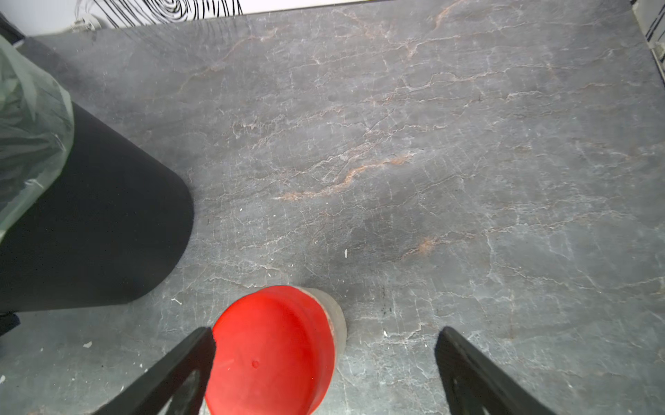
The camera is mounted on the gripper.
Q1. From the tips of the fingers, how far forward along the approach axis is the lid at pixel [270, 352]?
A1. 12 mm or so.

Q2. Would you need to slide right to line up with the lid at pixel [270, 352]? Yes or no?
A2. No

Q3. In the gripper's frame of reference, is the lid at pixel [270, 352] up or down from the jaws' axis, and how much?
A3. Go 27 mm down.

